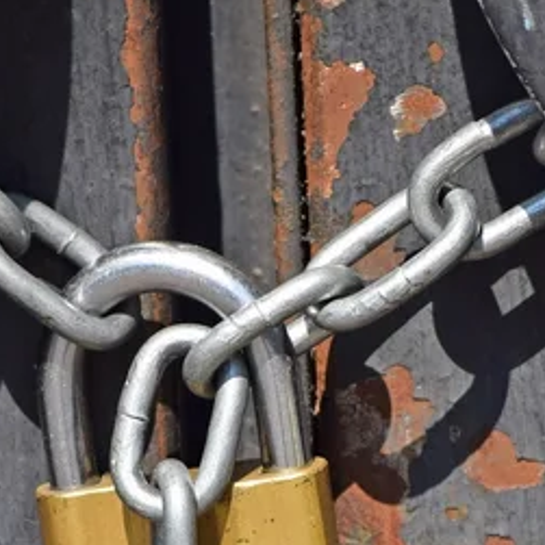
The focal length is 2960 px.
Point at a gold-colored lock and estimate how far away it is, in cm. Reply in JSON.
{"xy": [233, 535], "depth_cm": 59.3}
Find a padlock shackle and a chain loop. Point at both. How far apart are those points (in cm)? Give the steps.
Padlock shackle: pixel (196, 287), depth ≈ 58.7 cm
Chain loop: pixel (144, 413), depth ≈ 58.3 cm
Offset across the image ≈ 2.7 cm
Depth offset = 58.7 − 58.3 = 0.4 cm
Distance = √(offset across the image² + depth offset²) = √(2.7² + 0.4²) = 2.7 cm
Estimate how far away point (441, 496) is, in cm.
62.9
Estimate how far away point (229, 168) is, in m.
0.634
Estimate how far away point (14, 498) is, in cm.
62.6
